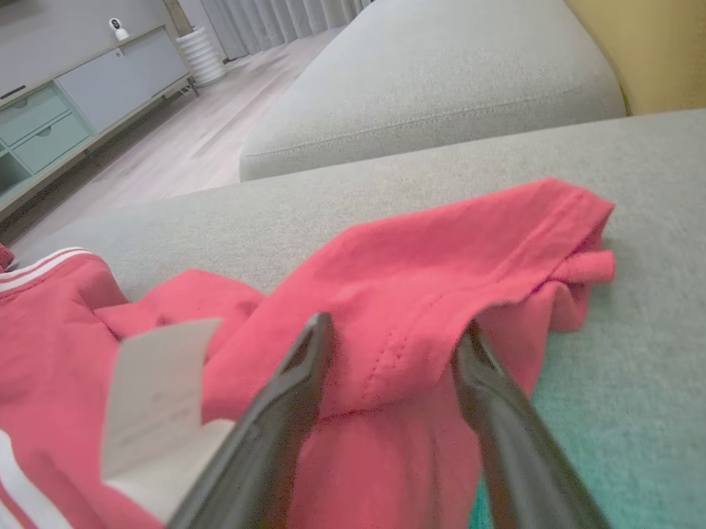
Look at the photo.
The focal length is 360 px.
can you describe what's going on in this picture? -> a pinkish-red piece of clothing is lying crumpled on a light grey sofa, with two dark gripper fingers reaching in around part of it. behind the sofa there's a pale floor, a low cabinet against the wall, a white plant pot and grey curtains.
I'd like the distance from the camera to the spot at pixel 450,229. No need to be exact. -> 14 cm
depth from camera for the low cabinet at 24,125
No need to be exact. -> 191 cm
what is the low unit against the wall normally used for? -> it's normally used for storing things in its drawers and compartments.
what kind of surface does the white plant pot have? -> it has a ridged surface with horizontal bands going around it.
dist the spot at pixel 279,81 to the red garment at 429,279? No need to be exact. -> 271 cm
